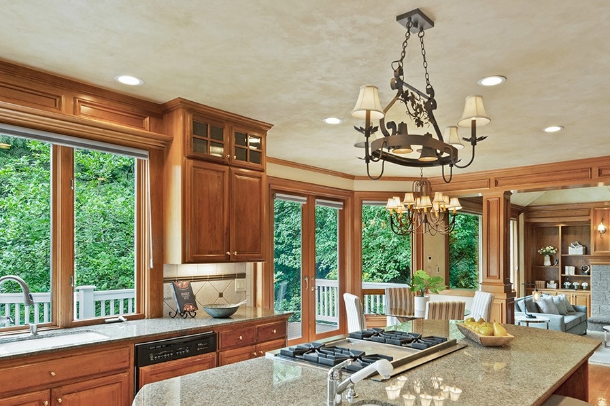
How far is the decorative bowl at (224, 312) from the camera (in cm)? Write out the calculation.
Edge pixels: (203, 307), (240, 304)
Actual size ≈ 30.2 cm
Size in pixels = √((240 − 203)² + (307 − 304)²) = 37 px
Focal length ≈ 490 px
Depth = focal length × actual size ÷ size in pixels = 490 × 30.2 ÷ 37 = 399.9 cm
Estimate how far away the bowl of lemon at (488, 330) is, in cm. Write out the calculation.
Edge pixels: (455, 325), (514, 338)
Actual size ≈ 35.8 cm
Size in pixels = √((514 − 455)² + (338 − 325)²) = 60 px
Depth = focal length × actual size ÷ size in pixels = 490 × 35.8 ÷ 60 = 292.4 cm
